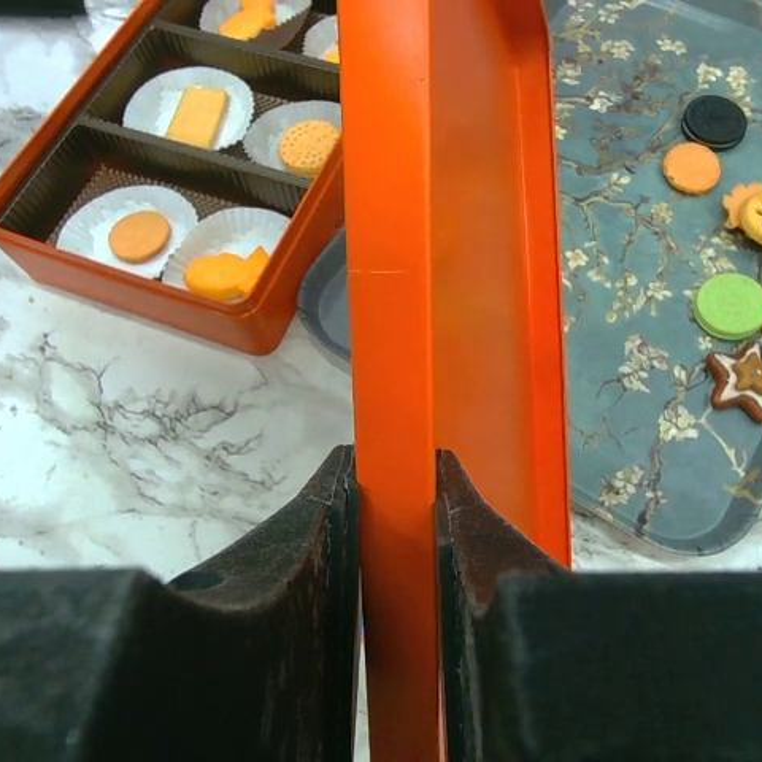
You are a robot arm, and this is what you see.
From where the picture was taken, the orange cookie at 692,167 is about 17.4 in away.
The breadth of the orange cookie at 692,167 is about 1.6 in.
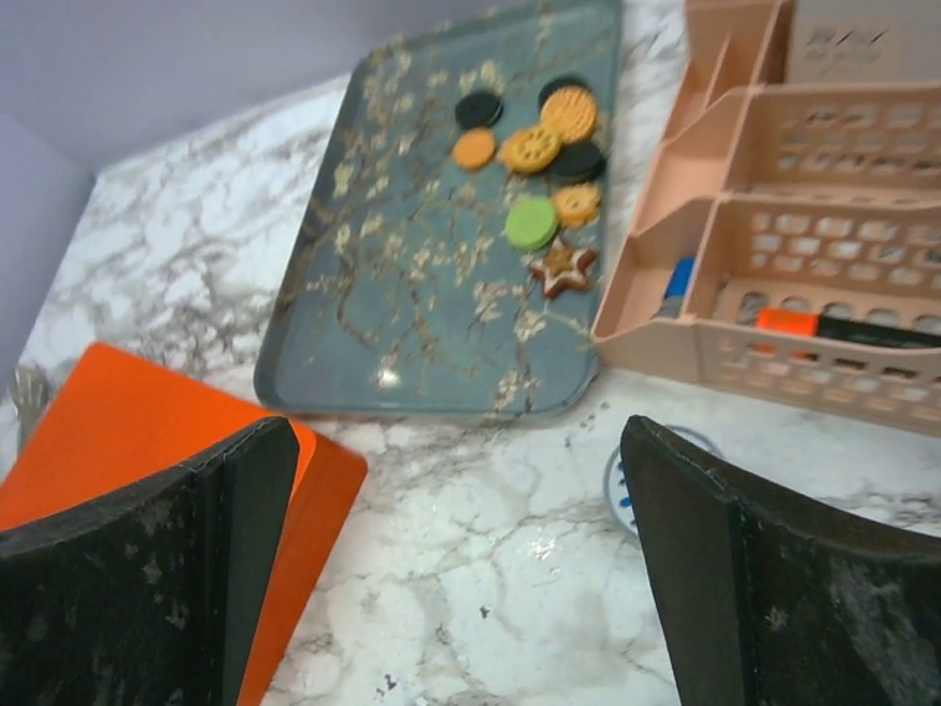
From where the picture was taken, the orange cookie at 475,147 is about 20.8 in away.
